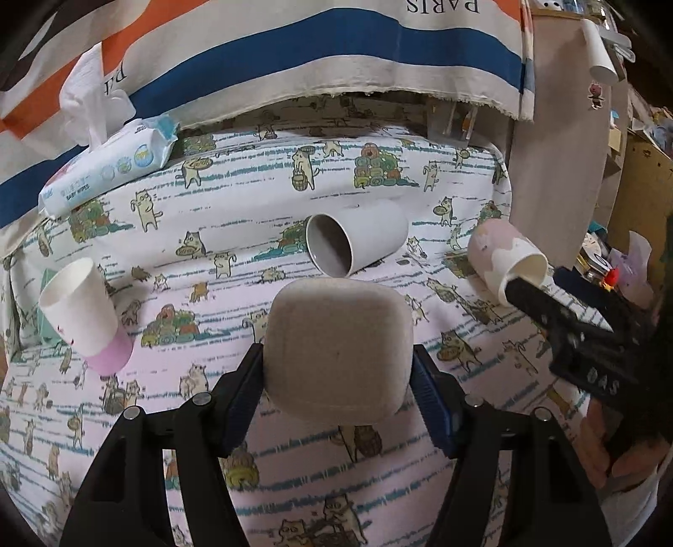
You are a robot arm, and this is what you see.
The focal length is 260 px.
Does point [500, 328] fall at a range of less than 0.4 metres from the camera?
Yes
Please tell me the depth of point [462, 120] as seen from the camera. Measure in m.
Around 0.305 metres
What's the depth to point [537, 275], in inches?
Around 10.0 inches
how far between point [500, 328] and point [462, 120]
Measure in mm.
Around 305 millimetres
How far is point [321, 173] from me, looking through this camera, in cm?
Around 29.2 centimetres
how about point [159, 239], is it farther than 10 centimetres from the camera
Yes
